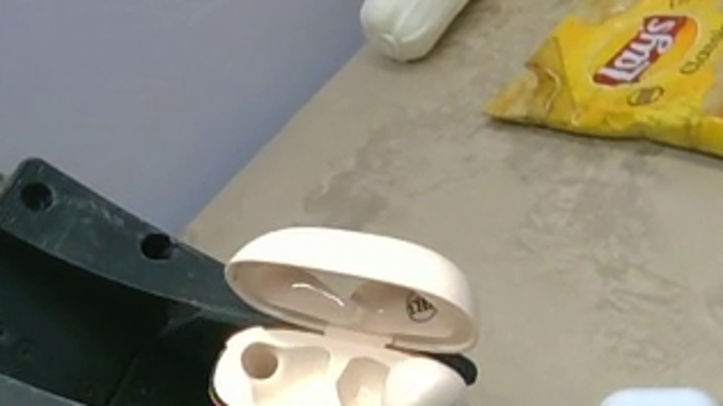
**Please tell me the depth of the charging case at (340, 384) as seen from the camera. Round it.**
17 centimeters

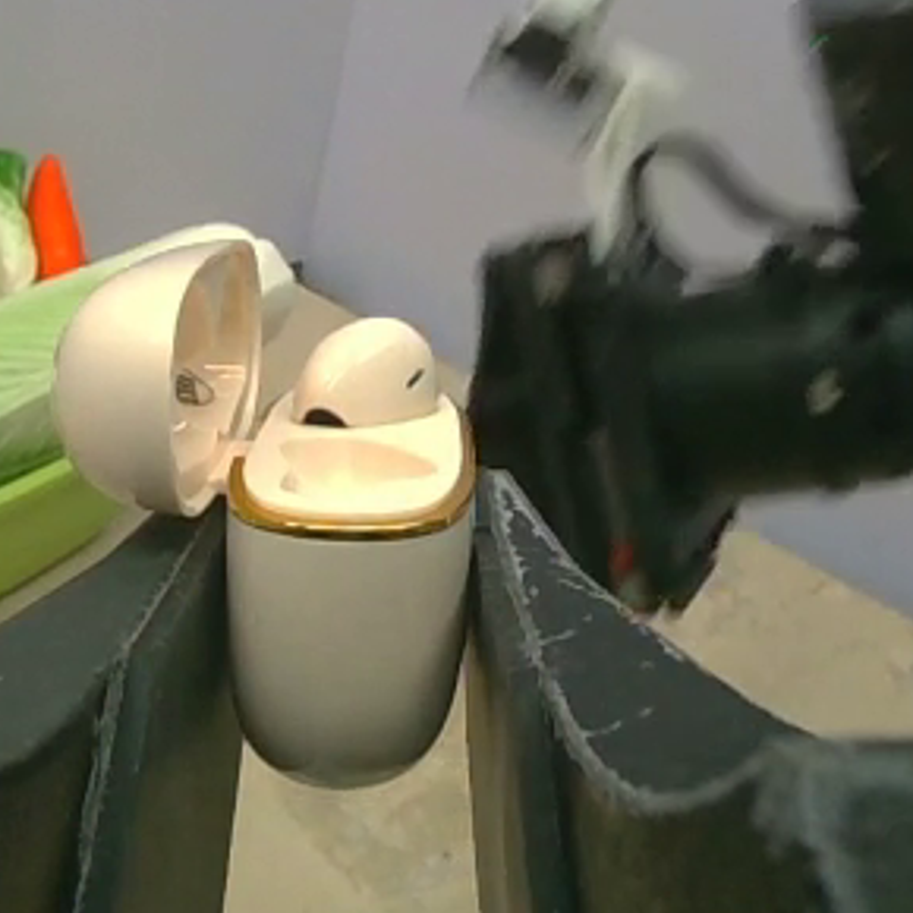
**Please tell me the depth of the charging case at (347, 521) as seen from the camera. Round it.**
11 centimeters

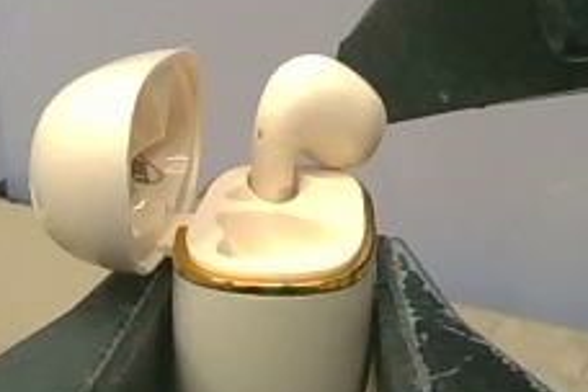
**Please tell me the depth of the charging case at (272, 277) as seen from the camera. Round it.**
10 centimeters

